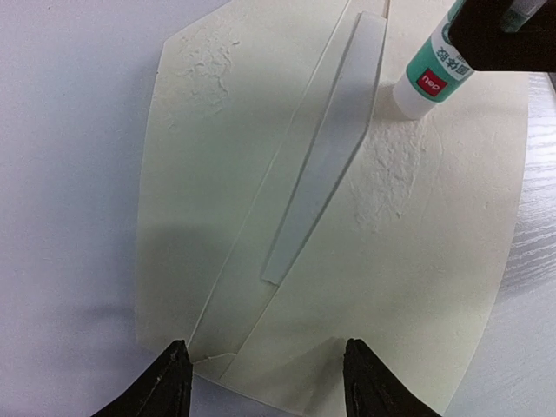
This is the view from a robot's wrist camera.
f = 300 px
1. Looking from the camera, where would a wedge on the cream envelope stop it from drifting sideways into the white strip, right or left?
Left
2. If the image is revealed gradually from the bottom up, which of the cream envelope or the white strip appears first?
The cream envelope
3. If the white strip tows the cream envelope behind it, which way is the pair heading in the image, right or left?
Left
